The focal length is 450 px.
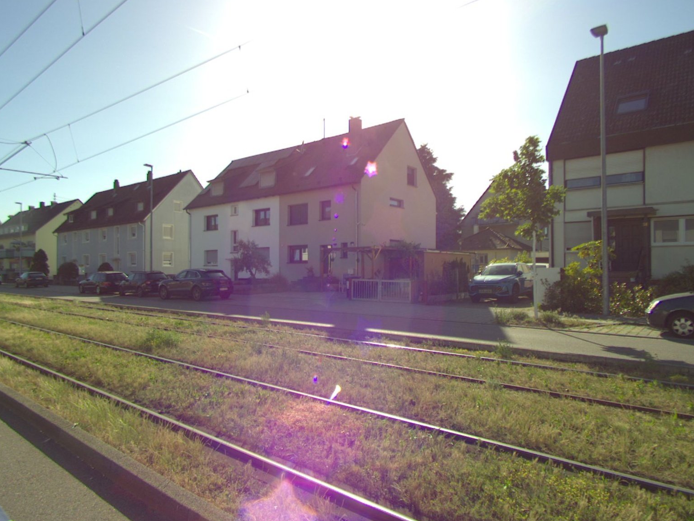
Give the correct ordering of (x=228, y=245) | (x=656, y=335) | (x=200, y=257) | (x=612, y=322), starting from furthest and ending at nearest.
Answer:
(x=200, y=257)
(x=228, y=245)
(x=612, y=322)
(x=656, y=335)

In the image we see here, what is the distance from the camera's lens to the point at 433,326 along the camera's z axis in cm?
1189

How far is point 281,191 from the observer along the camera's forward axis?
3157 cm

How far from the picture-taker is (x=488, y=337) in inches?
381

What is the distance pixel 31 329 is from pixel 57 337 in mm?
2287

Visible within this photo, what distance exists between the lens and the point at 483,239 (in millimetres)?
46527

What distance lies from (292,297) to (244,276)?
12351 millimetres

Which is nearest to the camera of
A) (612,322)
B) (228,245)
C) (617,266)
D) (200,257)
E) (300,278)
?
(612,322)

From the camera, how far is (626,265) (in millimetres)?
19377

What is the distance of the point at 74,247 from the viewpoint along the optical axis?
178 feet

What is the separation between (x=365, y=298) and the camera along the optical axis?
21368 mm

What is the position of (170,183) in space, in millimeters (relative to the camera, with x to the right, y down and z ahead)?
(-18899, -8000, 47598)

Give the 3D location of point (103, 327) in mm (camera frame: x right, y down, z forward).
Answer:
(-5742, 1530, 10400)

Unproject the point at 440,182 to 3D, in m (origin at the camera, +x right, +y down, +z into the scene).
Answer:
(11.39, -9.34, 56.35)

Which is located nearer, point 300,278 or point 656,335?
point 656,335

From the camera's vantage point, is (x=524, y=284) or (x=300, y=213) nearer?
(x=524, y=284)

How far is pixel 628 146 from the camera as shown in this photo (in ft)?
62.7

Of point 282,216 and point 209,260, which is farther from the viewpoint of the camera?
point 209,260

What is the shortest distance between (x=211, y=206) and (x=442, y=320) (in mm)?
27879

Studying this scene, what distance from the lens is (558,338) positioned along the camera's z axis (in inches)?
384

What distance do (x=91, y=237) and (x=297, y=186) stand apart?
3285 cm

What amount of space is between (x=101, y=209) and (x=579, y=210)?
167ft

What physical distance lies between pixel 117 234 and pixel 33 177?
29516 millimetres
